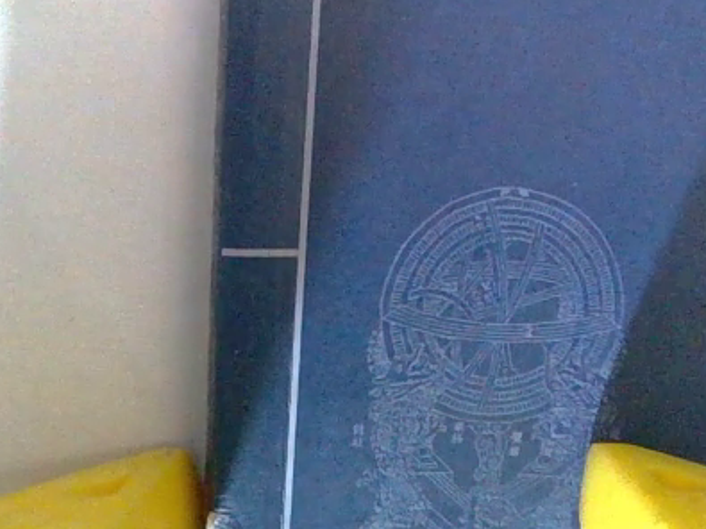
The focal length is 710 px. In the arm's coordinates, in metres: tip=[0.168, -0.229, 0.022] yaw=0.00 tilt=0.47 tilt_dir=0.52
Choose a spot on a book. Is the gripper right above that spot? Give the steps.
Book: pixel (515, 61)
Where the gripper would land: (384, 482)
Error right in the image ≈ 0.015 m
Error up in the image ≈ 0.054 m
Image right, in the arm's axes = (cos(yaw), sin(yaw)) = (cos(0.00), sin(0.00)) = (1.000, 0.000)
Image up, in the arm's axes = (-sin(yaw), cos(yaw)) = (0.000, 1.000)
Move = error right × image right + error up × image up = 0.015 × (1.000, 0.000) + 0.054 × (0.000, 1.000) = (0.015, 0.054) m
Target = tip + move = (0.168, -0.229) + (0.015, 0.054) = (0.183, -0.175) m
Distance to move = √(0.015² + 0.054²) = 0.056 m
Lined up (within 0.02 m)? 0.056 ≥ 0.02, so no
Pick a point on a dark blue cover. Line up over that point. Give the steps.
Dark blue cover: pixel (551, 152)
Where the gripper would land: (384, 482)
Error right in the image ≈ 0.020 m
Error up in the image ≈ 0.043 m
Image right, in the arm's axes = (cos(yaw), sin(yaw)) = (cos(0.00), sin(0.00)) = (1.000, 0.000)
Image up, in the arm's axes = (-sin(yaw), cos(yaw)) = (0.000, 1.000)
Move = error right × image right + error up × image up = 0.020 × (1.000, 0.000) + 0.043 × (0.000, 1.000) = (0.020, 0.043) m
Target = tip + move = (0.168, -0.229) + (0.020, 0.043) = (0.188, -0.186) m
Distance to move = √(0.020² + 0.043²) = 0.047 m
Already lined up (within 0.02 m)? 0.047 ≥ 0.02, so no
